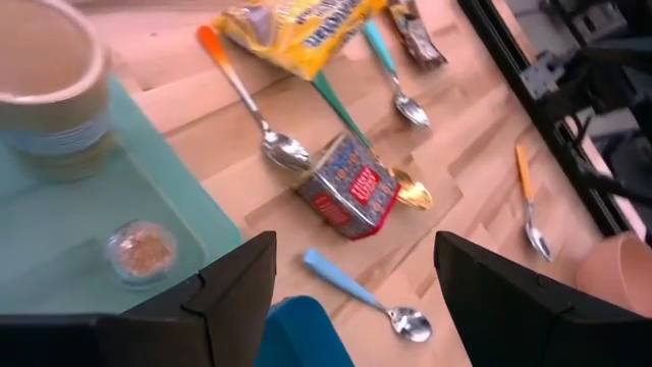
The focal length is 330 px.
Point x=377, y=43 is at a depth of 42.0 cm.
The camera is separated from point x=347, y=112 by 37.6 cm.
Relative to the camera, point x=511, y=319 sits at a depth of 6.9 cm.
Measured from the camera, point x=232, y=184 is 28.6 cm away.
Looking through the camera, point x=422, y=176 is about 40.7 cm away.
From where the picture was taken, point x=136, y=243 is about 18.5 cm away.
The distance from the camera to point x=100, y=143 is 20.3 cm.
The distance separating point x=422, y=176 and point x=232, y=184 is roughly 23.2 cm.
